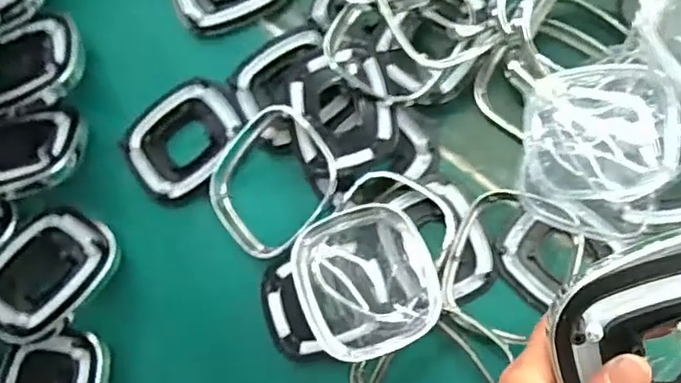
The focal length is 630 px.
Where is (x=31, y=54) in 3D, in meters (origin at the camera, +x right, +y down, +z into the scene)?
(-0.261, -0.115, 0.640)

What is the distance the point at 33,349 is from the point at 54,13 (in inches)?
11.96

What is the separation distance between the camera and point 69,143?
2.008 ft

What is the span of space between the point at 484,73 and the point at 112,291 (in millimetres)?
381

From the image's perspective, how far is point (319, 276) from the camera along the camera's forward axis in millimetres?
507

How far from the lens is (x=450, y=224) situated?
0.507 metres

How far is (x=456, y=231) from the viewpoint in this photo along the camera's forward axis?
19.91 inches

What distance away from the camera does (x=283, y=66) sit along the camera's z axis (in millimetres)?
588

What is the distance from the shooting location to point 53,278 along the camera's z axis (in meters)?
0.591

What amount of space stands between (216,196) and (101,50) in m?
0.184

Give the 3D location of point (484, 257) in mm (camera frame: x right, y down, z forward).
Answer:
(123, 56, 511)

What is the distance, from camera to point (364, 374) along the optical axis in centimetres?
52.1

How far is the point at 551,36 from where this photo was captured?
53.1 cm

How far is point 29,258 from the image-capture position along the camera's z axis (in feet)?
2.017

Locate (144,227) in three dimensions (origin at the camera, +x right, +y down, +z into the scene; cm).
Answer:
(-16.9, 3.7, 61.3)

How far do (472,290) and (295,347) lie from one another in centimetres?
15.6

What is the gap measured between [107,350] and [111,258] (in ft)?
0.263

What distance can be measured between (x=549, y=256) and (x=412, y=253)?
11.9 centimetres
